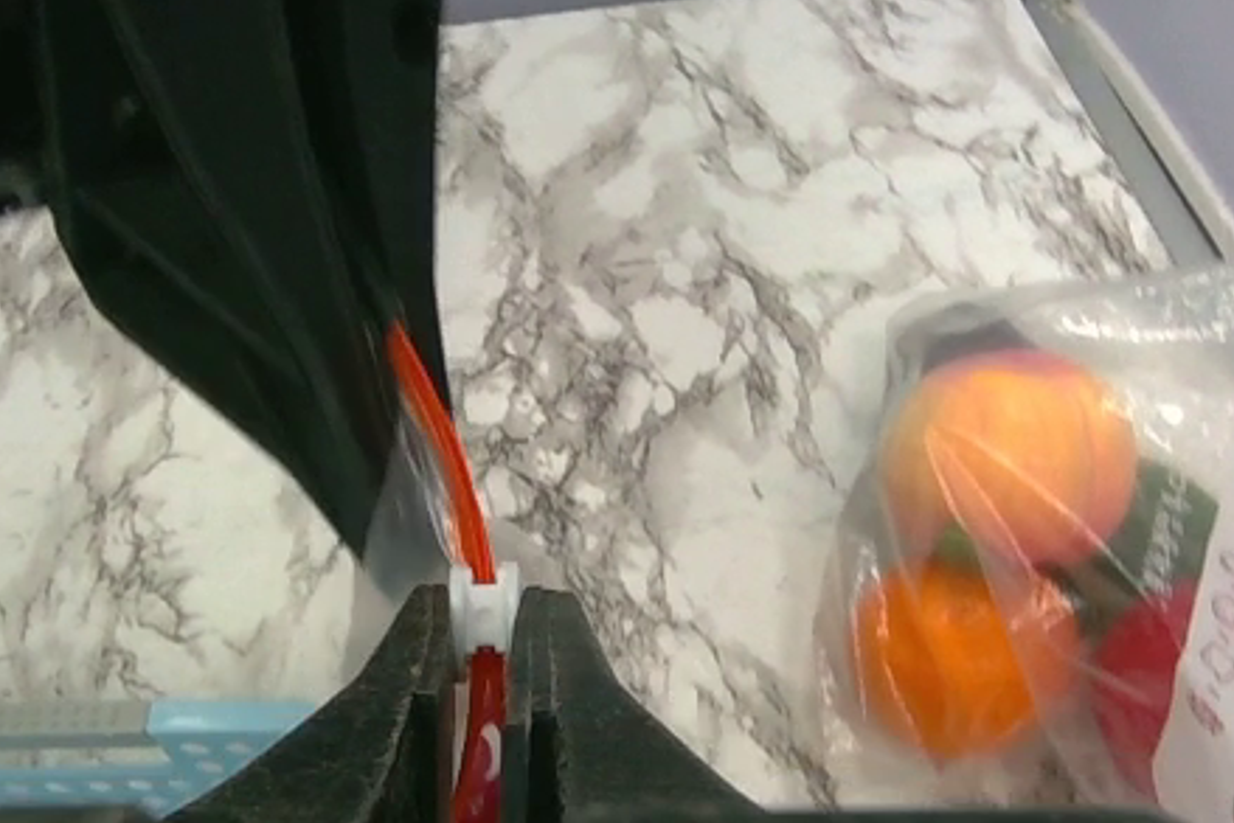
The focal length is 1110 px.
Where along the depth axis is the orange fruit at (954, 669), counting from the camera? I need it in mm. About 356 millimeters
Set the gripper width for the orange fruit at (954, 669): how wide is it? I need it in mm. About 75 millimeters
